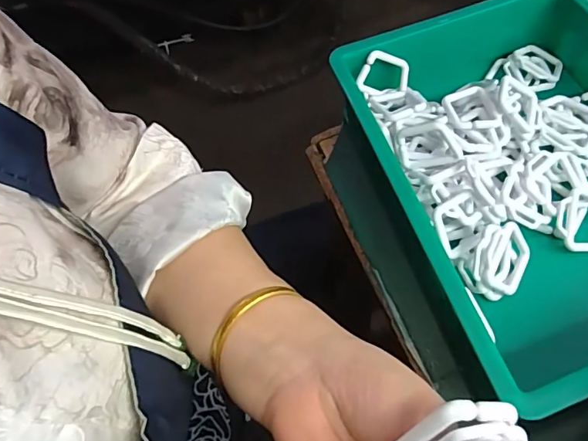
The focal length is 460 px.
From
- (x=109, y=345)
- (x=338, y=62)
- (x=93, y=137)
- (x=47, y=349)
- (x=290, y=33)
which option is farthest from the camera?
(x=290, y=33)

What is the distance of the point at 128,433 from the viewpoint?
0.223 m

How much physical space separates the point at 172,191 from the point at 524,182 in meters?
0.285

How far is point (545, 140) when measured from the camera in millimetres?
403

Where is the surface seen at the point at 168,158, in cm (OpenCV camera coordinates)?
(-8.7, -4.6, 33.8)

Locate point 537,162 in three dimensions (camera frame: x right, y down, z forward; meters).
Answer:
(0.214, -0.051, 0.381)

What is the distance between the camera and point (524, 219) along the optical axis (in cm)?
37.6

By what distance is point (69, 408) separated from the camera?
192mm

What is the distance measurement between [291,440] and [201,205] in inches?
5.81

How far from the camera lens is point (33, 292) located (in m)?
0.184

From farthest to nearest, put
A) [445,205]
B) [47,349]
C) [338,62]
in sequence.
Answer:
[338,62] → [445,205] → [47,349]

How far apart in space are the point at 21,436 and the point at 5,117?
11.9cm

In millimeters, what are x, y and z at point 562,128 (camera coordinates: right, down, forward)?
(255, -87, 405)

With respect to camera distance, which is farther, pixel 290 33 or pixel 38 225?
pixel 290 33

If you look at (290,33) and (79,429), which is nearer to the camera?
(79,429)

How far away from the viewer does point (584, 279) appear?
367 mm

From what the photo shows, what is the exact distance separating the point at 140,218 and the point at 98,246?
66mm

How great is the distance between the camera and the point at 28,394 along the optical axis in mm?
179

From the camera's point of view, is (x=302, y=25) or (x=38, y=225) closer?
(x=38, y=225)

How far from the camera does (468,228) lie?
1.227 ft

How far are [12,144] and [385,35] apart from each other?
13.50 inches

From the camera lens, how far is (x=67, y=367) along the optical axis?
0.196 metres

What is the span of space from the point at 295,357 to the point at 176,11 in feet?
5.151
